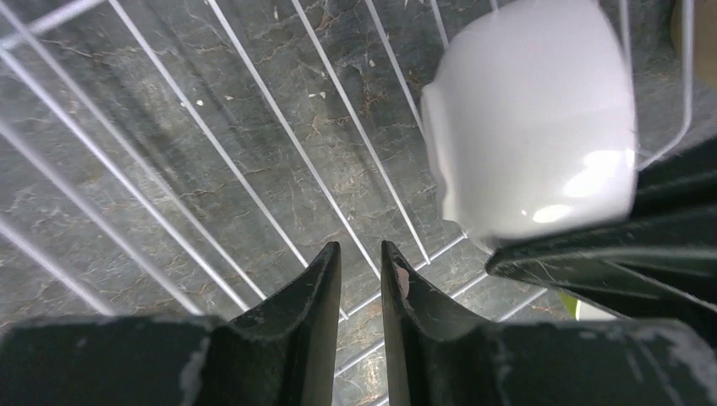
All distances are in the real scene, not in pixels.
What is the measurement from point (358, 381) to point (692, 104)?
34.3 cm

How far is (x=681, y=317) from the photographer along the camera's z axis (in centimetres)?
12.5

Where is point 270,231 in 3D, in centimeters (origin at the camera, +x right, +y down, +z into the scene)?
(-5.4, 1.6, 21.2)

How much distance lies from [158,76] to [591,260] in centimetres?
19.0

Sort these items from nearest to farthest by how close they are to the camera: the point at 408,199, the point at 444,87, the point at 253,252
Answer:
the point at 444,87 → the point at 253,252 → the point at 408,199

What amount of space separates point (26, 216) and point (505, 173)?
0.688 ft

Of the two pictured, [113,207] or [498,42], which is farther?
[113,207]

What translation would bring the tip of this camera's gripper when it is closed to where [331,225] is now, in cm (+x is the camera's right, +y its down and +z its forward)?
(-1.8, -0.6, 7.4)

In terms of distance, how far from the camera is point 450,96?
4.89 inches

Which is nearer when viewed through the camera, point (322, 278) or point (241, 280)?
point (322, 278)

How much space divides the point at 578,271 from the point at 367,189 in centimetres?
12.6

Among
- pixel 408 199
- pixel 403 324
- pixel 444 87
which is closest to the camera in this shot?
pixel 403 324

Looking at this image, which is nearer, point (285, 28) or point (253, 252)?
point (285, 28)

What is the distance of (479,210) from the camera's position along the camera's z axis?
12.5 cm

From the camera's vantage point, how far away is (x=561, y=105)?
0.105 meters

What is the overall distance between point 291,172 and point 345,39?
0.075 m

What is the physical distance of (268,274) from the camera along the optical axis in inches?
8.71

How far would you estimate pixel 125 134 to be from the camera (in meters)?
0.170

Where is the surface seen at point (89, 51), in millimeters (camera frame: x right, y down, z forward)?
(-118, -65, 154)

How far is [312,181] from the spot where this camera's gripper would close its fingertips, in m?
0.073

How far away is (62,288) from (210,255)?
0.073 meters

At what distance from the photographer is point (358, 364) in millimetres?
274

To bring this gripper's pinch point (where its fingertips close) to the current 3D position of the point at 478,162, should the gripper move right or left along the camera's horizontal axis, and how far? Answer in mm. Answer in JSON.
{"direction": "right", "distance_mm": 39}

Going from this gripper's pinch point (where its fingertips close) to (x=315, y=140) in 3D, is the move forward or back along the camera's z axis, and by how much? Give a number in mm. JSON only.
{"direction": "forward", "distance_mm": 51}

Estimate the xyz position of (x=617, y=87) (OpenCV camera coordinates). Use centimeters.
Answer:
(7.0, -3.2, 10.0)

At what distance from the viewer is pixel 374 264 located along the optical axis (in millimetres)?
244

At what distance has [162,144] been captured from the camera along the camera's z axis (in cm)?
17.7
